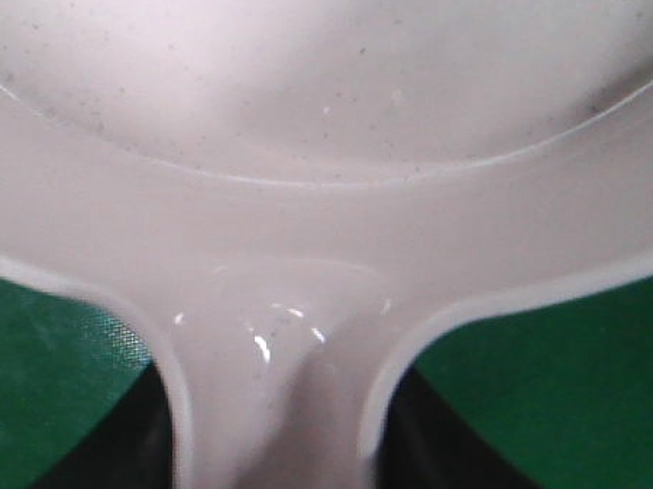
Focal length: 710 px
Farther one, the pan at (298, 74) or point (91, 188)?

The pan at (298, 74).

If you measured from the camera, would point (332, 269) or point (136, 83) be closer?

Point (332, 269).

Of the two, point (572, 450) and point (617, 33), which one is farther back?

Point (572, 450).

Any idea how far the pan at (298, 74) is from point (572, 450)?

13.1 centimetres.

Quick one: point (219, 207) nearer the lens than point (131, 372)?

Yes.

